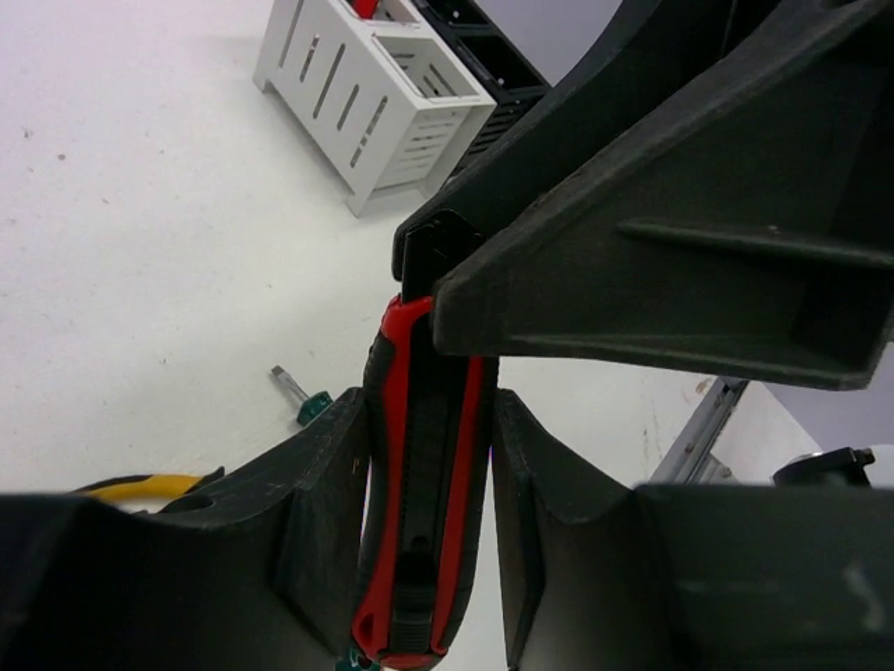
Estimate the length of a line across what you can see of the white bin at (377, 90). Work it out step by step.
Actual size ≈ 14.6 cm
Opposite edges: (309, 130), (436, 34)
Apparent size = sqrt((436 - 309)^2 + (130 - 34)^2) = 159 px
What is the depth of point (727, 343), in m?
0.10
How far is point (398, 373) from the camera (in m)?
0.12
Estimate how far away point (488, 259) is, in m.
0.09
